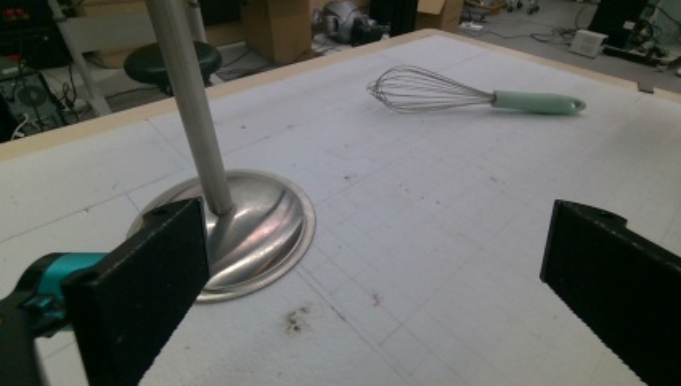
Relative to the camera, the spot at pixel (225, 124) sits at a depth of forty-two centimetres.
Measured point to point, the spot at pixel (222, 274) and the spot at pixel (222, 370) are six centimetres apart.
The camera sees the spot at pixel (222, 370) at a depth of twenty centimetres.
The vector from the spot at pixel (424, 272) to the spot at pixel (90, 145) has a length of thirty-seven centimetres.
